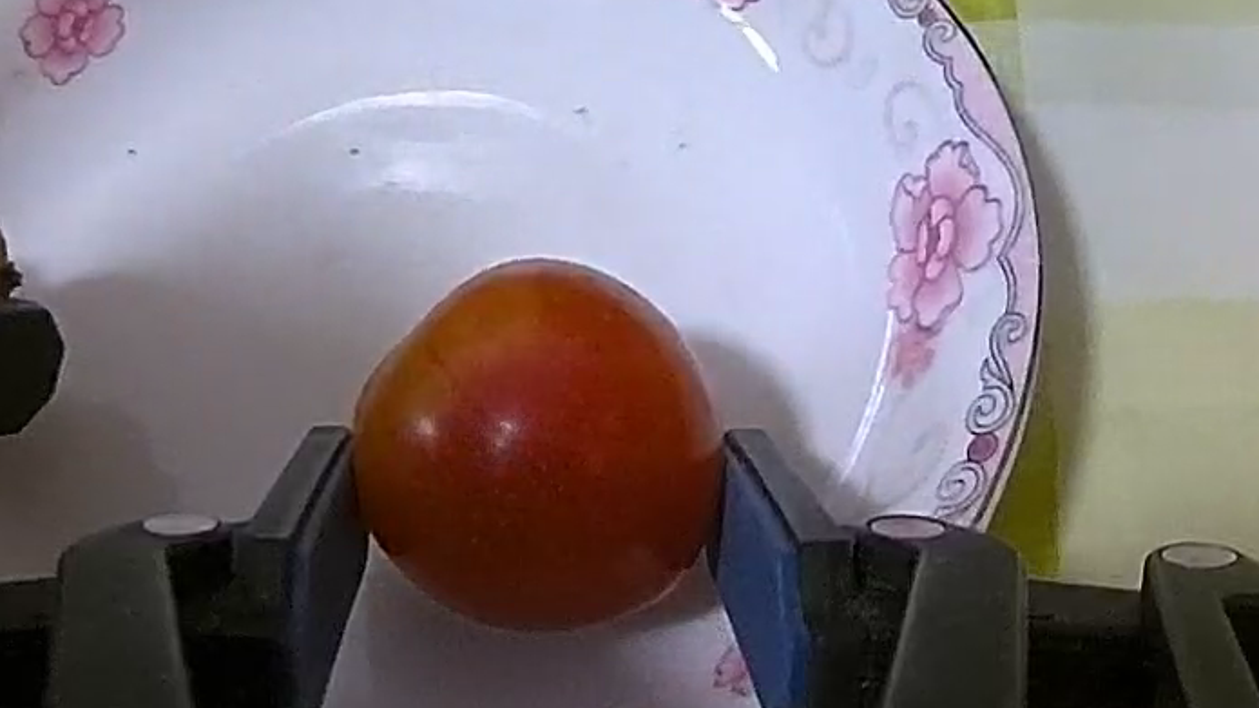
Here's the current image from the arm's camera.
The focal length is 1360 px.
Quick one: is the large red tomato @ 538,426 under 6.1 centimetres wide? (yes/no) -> yes
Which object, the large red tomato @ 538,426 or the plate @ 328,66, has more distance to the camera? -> the plate
